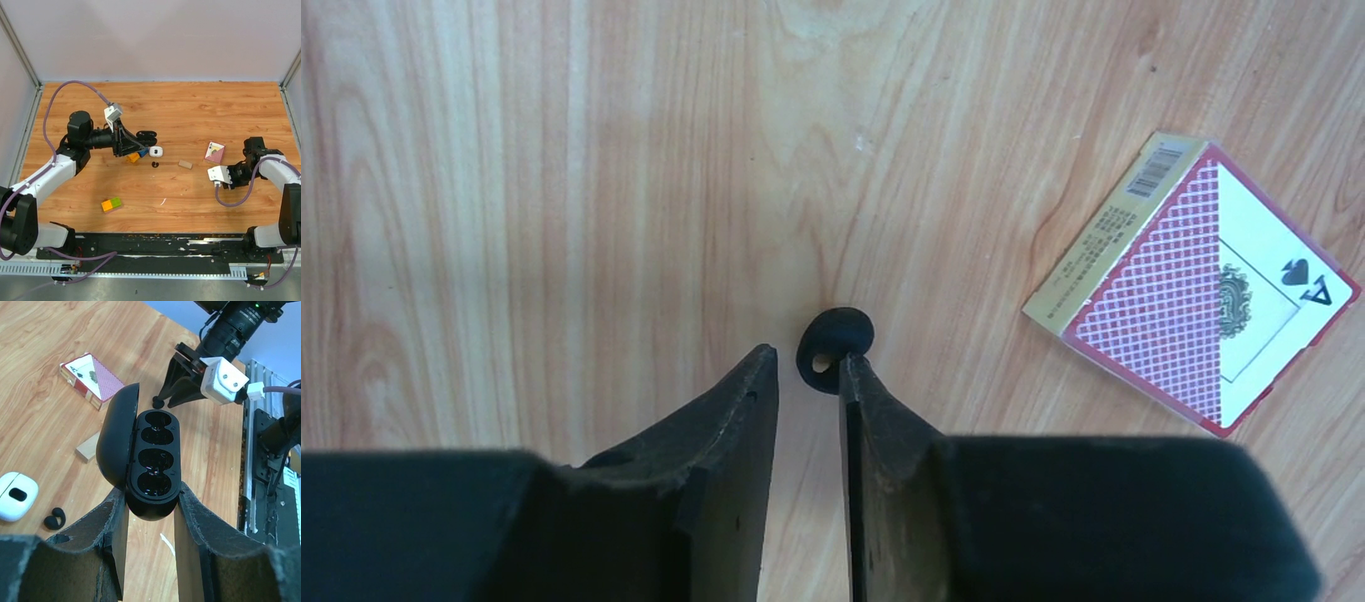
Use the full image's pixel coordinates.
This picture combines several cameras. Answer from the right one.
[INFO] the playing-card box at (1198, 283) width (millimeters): 65
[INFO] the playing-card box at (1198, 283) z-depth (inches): 6.2
